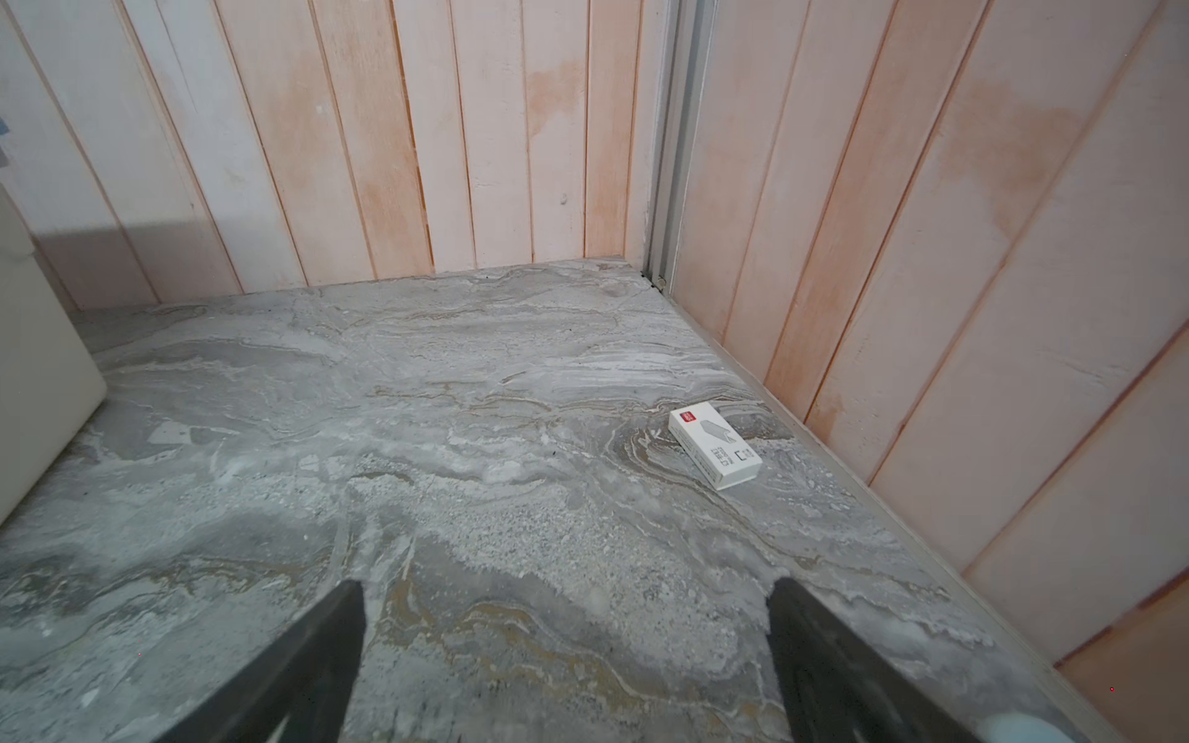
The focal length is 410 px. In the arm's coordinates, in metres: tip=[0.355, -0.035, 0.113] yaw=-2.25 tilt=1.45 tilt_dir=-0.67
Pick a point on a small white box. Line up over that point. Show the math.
Small white box: pixel (716, 447)
Going straight down, the gripper lands: below the picture
Error right in the picture ≈ 0.093 m
Error up in the picture ≈ 0.136 m
Picture right, in the arm's axes = (cos(yaw), sin(yaw)) = (cos(-2.25), sin(-2.25)) = (-0.628, -0.778)
Picture up, in the arm's axes = (-sin(yaw), cos(yaw)) = (0.778, -0.628)
Move = error right × picture right + error up × picture up = 0.093 × (-0.628, -0.778) + 0.136 × (0.778, -0.628) = (0.047, -0.158) m
New position = tip + move = (0.355, -0.035) + (0.047, -0.158) = (0.402, -0.193) m
Distance to move = √(0.047² + (-0.158)²) = 0.165 m
Already lined up (within 0.02 m)? 0.165 ≥ 0.02, so no
